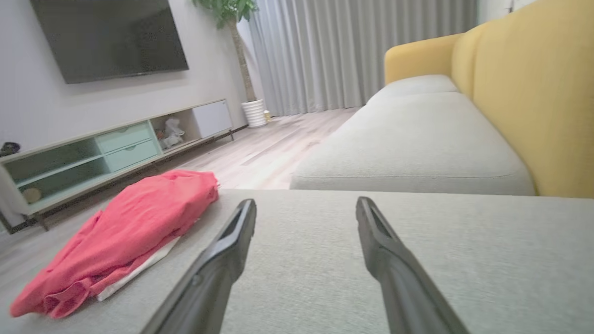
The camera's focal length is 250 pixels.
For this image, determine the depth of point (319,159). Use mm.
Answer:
707
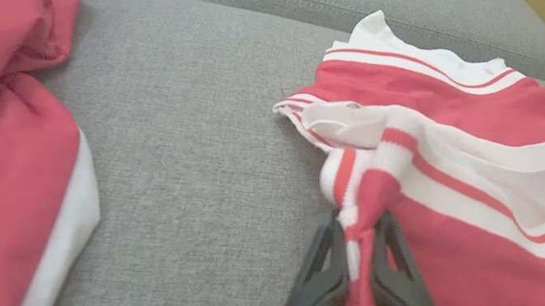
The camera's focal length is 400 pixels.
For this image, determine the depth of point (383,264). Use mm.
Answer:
79
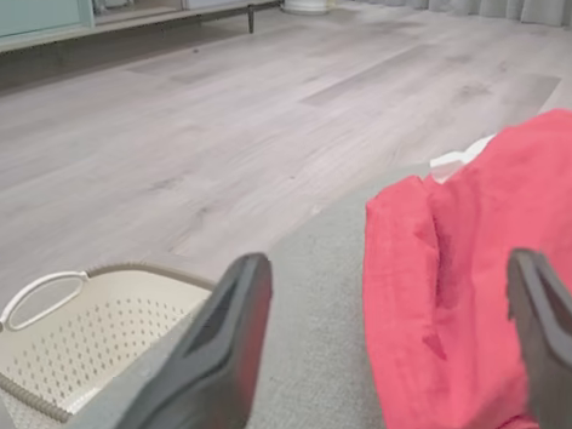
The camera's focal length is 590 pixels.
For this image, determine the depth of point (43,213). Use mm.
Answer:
1282
